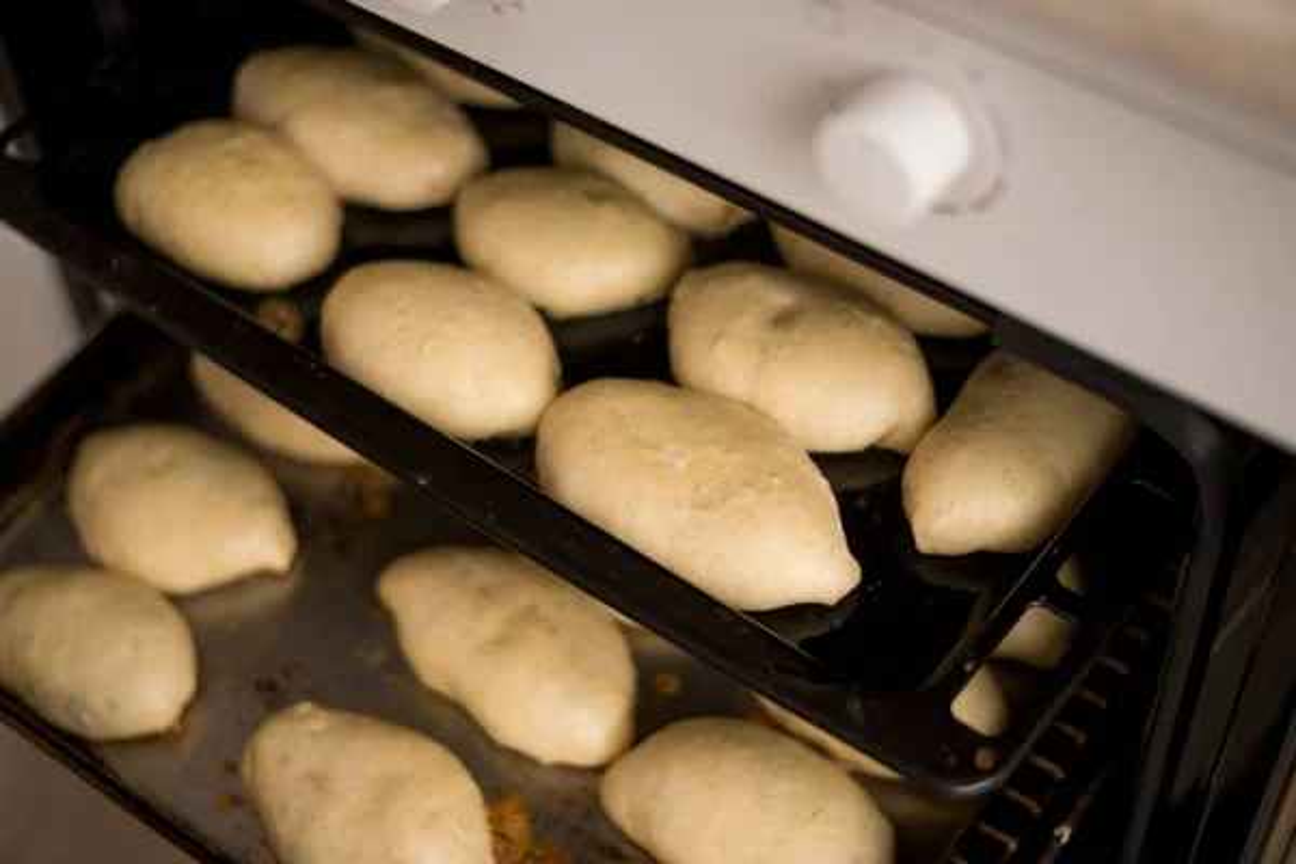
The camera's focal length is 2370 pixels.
I'm curious how wide the pale dough ball seen at 700,491 is. Use cm. Leave out the unit.

6.3

The oven control knob seen at 893,147 width? Use cm. Leave out the unit.

4.1

What is the maximum extent of the pale dough ball seen at 700,491? Use cm. Leave out the unit.

12.2

whats closer to the camera the pale dough ball seen at 700,491 or the oven control knob seen at 893,147

oven control knob

